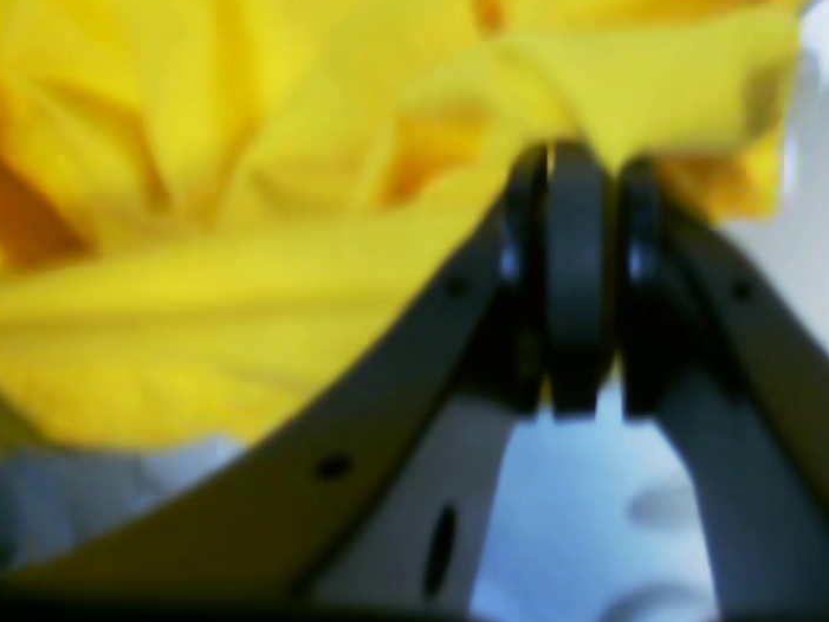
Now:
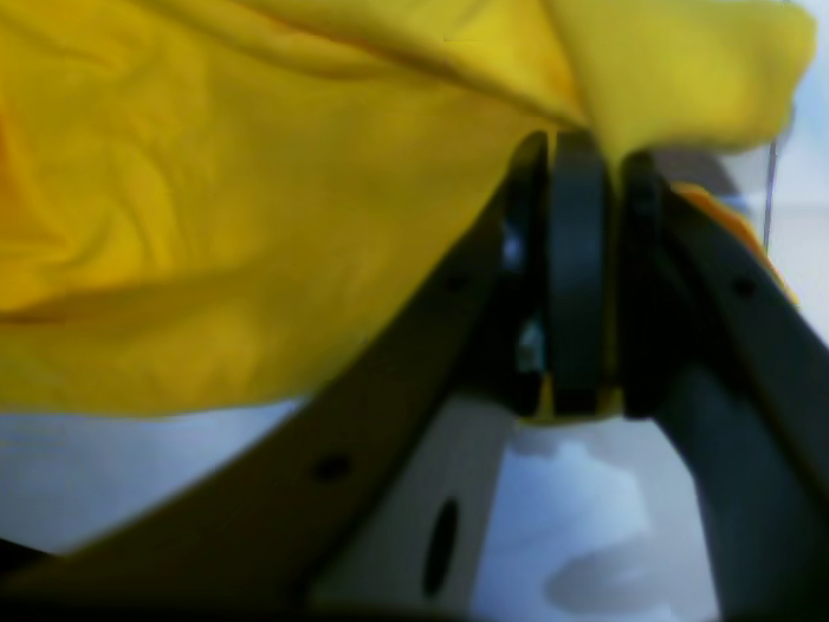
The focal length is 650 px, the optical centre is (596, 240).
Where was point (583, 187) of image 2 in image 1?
on the gripper
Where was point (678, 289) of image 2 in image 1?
on the gripper
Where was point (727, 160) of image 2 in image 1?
out of view
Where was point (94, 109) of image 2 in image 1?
hidden
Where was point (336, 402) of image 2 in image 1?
on the gripper
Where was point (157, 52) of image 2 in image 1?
hidden
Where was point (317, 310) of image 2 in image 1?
out of view
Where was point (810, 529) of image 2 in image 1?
on the gripper
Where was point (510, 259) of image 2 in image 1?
on the gripper
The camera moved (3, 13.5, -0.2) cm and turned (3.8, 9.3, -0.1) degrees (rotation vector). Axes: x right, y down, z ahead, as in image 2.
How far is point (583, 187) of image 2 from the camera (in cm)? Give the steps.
Match in image 1: it moves with the camera, so can't triangulate
Estimated depth ≈ 9.3 cm
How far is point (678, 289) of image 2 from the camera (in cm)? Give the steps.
Match in image 1: it moves with the camera, so can't triangulate
Estimated depth ≈ 8.7 cm
